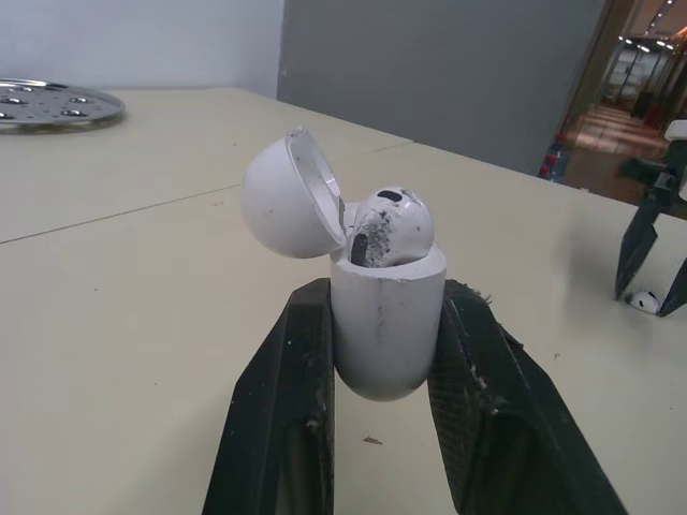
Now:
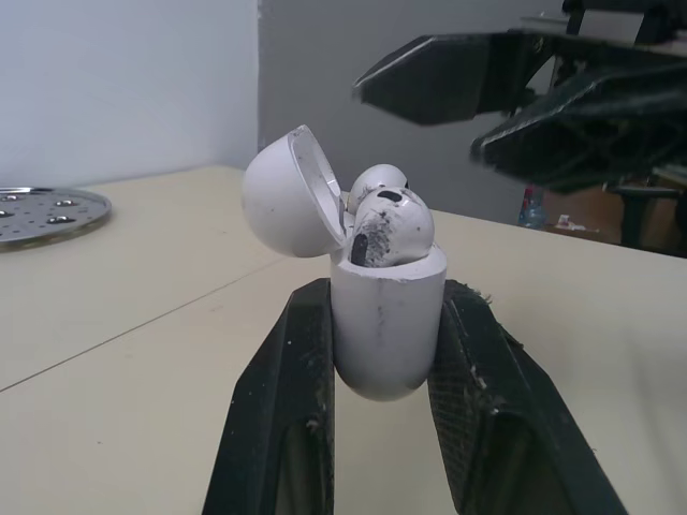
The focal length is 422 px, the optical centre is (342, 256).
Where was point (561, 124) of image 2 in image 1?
moved
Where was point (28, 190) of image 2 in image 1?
[44, 84]
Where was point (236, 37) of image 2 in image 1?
out of view
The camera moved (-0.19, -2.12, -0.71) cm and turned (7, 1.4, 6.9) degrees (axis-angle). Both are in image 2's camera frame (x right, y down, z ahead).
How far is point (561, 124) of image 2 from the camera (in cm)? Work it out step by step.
Match in image 1: it moved, so can't triangulate
Depth ~ 8.8 cm
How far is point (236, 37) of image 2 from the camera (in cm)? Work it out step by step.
Match in image 1: out of view, so can't triangulate
Depth ~ 79.8 cm
